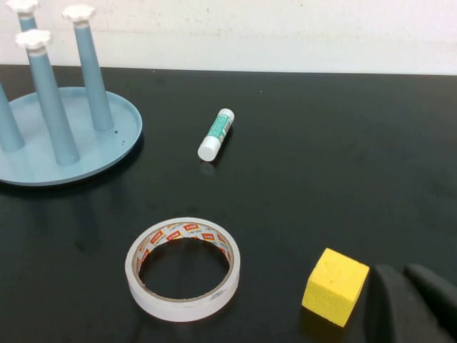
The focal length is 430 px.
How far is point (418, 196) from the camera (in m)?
0.437
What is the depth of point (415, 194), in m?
0.439
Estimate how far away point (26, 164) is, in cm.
46.4
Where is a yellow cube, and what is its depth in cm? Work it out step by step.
Position in the image: (335, 286)
Edges: (320, 316), (348, 256)
Apparent size = √((348 − 320)² + (316 − 256)²) = 66 px
True size ≈ 5.0 cm
Depth = focal length × true size / apparent size = 430 × 5.0 / 66 = 32.6 cm
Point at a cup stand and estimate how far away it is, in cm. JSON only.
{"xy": [43, 168], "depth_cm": 46.0}
